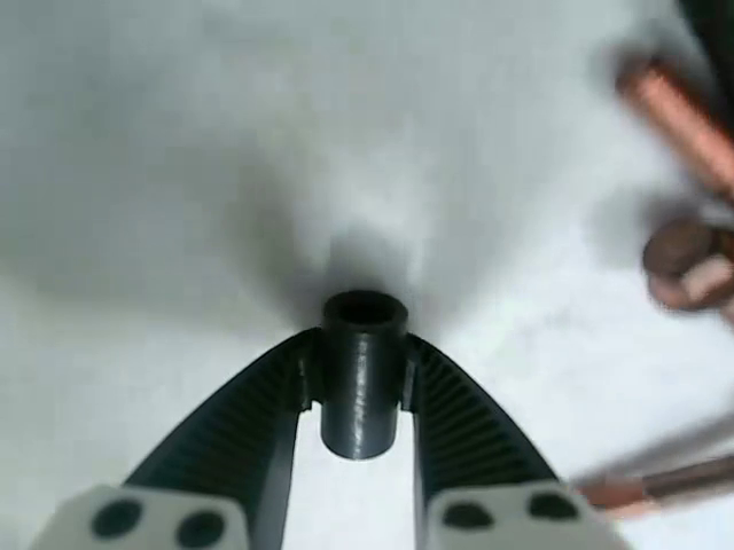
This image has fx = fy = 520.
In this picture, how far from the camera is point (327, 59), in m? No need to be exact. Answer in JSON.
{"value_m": 0.10}

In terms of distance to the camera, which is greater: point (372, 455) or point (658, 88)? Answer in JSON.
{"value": "point (372, 455)"}

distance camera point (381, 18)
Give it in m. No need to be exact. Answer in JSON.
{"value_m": 0.10}

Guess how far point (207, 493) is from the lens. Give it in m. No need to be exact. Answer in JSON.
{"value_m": 0.08}

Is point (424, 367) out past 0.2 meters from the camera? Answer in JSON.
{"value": false}

